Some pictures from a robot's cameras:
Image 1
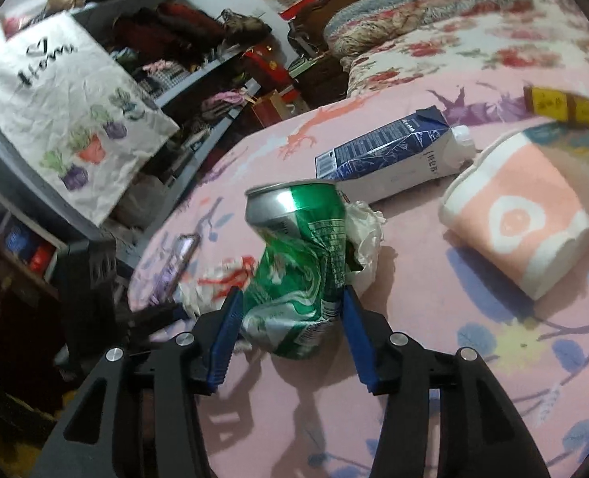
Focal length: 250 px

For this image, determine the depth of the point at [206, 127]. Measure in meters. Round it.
Somewhere near 1.32 meters.
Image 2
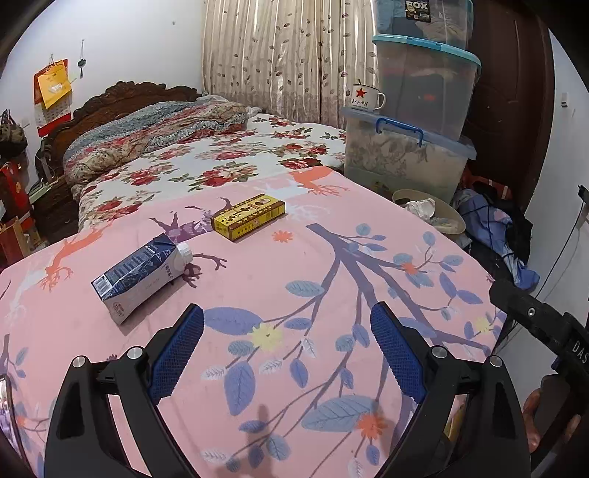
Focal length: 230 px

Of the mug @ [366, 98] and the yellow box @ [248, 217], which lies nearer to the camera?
The yellow box.
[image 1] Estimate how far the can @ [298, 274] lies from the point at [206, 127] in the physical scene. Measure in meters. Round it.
roughly 1.49 meters
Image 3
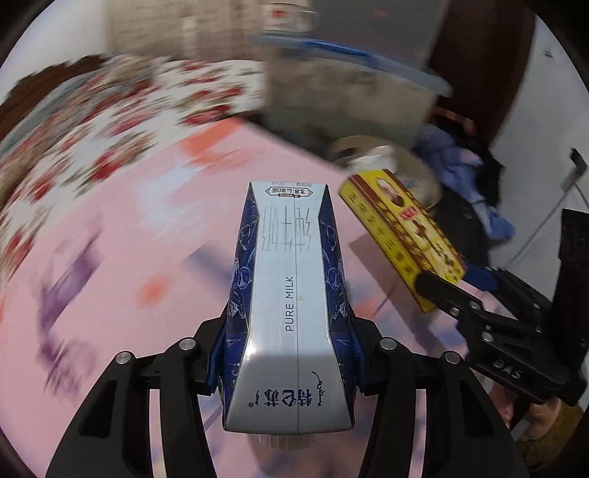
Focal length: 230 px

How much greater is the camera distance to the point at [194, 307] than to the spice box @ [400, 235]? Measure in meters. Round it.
Around 0.04 meters, I think.
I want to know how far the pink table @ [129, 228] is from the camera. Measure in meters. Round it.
That's 0.24 meters.
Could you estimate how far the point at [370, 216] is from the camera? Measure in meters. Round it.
The depth is 0.16 meters.
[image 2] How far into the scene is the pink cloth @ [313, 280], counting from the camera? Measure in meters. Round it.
0.29 meters or so.
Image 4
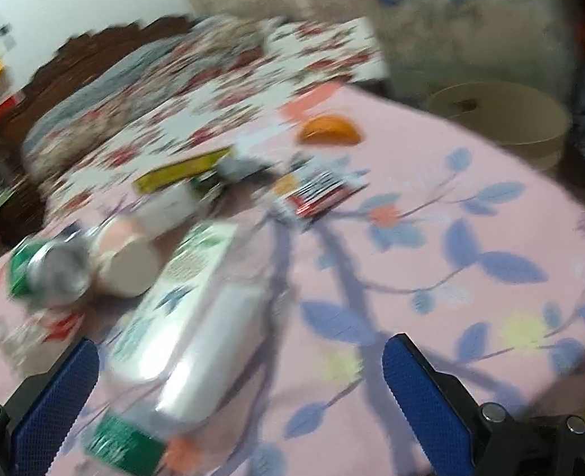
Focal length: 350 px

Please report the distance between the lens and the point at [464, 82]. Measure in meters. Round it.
I'd estimate 0.54 meters.
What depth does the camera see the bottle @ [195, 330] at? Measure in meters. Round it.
The camera is 0.18 meters from the bottle @ [195, 330].
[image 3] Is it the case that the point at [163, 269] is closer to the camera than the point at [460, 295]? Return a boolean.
False
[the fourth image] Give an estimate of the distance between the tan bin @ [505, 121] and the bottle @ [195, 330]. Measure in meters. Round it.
It's about 0.55 meters.
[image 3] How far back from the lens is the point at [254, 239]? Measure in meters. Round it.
That's 0.10 meters.
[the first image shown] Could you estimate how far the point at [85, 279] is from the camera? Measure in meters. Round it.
Roughly 0.12 meters.
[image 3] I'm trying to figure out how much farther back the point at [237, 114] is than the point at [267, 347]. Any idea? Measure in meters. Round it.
Estimated 0.50 meters.
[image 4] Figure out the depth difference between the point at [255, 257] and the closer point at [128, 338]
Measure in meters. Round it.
The point at [255, 257] is farther by 0.12 meters.
